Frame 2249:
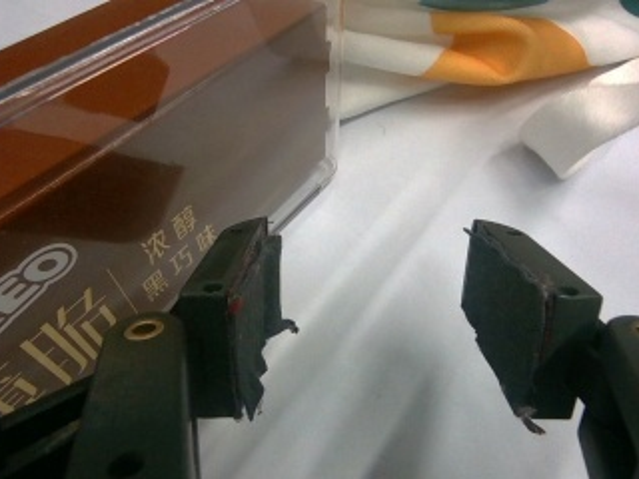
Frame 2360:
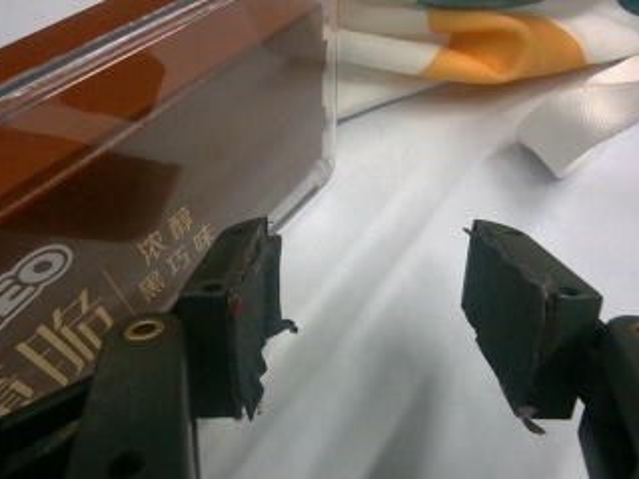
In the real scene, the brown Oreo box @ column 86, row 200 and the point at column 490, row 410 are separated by eleven centimetres, point to point.
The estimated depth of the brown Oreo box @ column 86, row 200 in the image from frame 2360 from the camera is eight centimetres.
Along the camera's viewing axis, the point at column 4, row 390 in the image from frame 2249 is eight centimetres out.
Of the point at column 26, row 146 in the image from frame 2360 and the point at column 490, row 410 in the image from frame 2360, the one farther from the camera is the point at column 490, row 410 in the image from frame 2360.
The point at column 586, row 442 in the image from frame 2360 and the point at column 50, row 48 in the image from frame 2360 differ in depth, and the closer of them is the point at column 586, row 442 in the image from frame 2360.
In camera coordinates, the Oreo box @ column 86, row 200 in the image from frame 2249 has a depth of eight centimetres.
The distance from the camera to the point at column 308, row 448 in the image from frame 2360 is ten centimetres.
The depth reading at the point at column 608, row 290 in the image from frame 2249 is thirteen centimetres.
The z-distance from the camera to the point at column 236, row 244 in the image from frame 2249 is eight centimetres.
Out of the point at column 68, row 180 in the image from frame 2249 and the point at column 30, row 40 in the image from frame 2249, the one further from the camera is the point at column 30, row 40 in the image from frame 2249.
